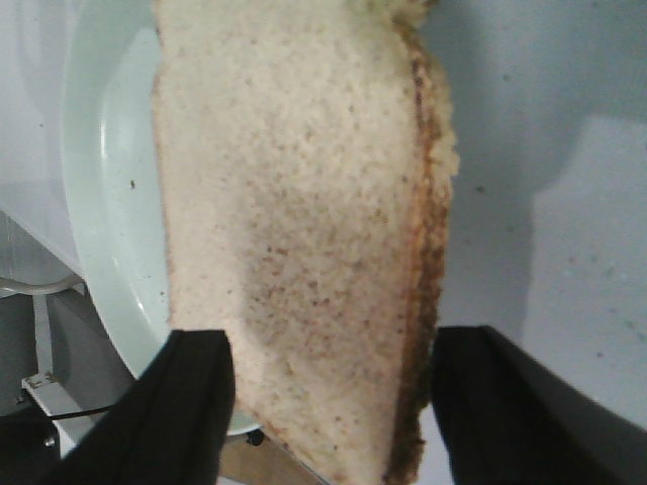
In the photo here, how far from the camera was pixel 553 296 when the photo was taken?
123 millimetres

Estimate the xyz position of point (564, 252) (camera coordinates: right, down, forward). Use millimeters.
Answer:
(58, 5, 120)

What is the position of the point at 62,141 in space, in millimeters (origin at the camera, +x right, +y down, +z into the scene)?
(-130, -45, 254)

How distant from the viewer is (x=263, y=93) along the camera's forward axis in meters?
0.129

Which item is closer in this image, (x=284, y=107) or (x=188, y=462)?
(x=188, y=462)

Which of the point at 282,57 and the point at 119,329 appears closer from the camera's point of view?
the point at 282,57

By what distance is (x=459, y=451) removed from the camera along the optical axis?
0.097 m

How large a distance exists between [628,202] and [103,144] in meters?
0.235

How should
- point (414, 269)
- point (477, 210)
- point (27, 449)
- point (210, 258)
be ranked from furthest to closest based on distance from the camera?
1. point (27, 449)
2. point (210, 258)
3. point (477, 210)
4. point (414, 269)

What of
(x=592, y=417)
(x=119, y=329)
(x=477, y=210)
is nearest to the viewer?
(x=592, y=417)

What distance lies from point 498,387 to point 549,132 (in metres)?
0.062

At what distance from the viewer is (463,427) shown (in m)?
0.094

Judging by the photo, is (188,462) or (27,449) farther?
(27,449)

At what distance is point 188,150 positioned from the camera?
156mm

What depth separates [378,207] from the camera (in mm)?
109

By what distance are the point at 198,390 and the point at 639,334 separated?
3.77 inches

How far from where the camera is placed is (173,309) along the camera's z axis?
6.95 inches

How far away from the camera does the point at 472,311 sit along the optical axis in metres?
0.138

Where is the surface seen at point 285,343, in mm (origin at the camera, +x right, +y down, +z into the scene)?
(-9, 30, 135)

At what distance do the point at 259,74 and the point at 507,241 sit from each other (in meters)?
0.077

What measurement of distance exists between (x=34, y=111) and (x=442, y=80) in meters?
0.320

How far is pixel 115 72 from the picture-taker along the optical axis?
0.785ft

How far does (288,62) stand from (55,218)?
0.280 m
